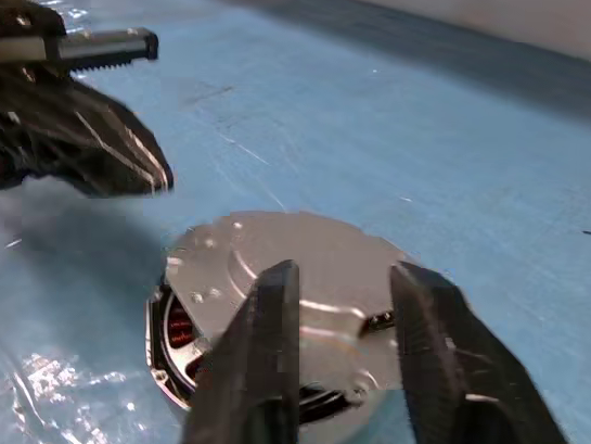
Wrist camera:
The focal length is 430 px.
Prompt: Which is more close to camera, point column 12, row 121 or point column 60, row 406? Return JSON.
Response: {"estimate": "point column 12, row 121"}

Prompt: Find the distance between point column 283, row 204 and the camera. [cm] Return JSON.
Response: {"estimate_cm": 24.9}

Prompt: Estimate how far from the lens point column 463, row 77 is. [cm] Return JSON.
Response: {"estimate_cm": 39.0}

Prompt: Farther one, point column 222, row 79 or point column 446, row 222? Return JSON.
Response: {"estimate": "point column 222, row 79"}

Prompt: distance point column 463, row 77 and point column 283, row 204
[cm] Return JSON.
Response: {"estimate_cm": 24.5}

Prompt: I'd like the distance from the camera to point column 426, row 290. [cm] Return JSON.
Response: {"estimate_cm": 8.2}

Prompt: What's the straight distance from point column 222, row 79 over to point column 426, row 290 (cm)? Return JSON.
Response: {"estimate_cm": 34.2}

